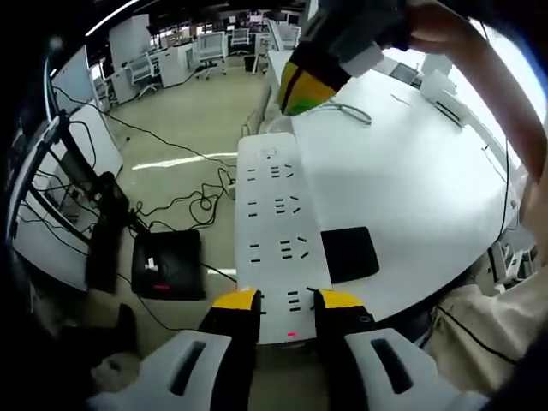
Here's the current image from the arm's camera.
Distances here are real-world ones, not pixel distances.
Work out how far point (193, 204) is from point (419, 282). Straight line: 111.9 cm.
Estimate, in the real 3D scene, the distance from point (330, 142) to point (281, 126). Estimated: 8.2 cm.
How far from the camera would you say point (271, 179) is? Somewhere near 17.9 cm.
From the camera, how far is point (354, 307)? I'd estimate 8.3 cm.
